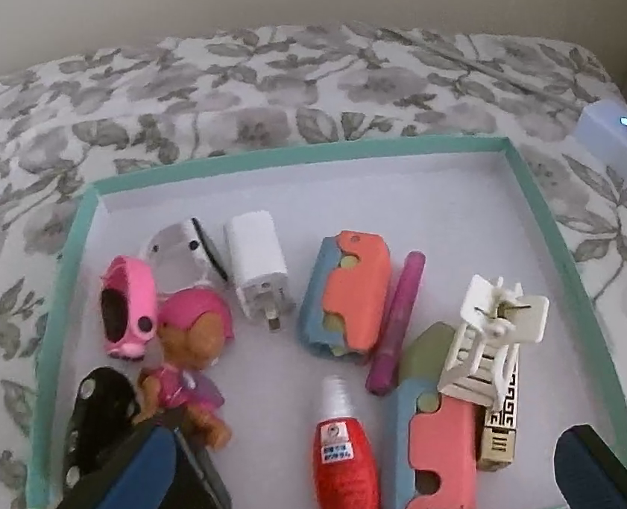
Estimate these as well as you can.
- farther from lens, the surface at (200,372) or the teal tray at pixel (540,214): the teal tray at pixel (540,214)
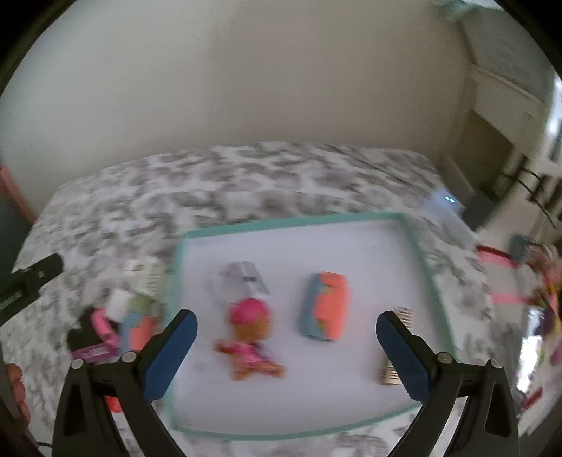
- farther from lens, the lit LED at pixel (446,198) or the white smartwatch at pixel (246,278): the lit LED
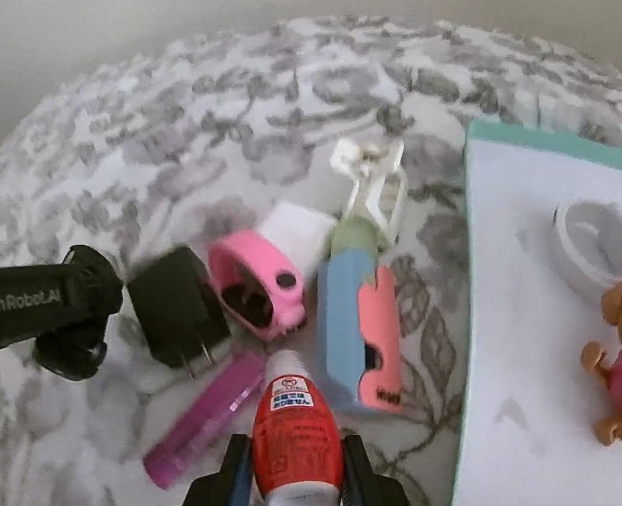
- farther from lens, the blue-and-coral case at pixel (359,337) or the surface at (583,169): the surface at (583,169)
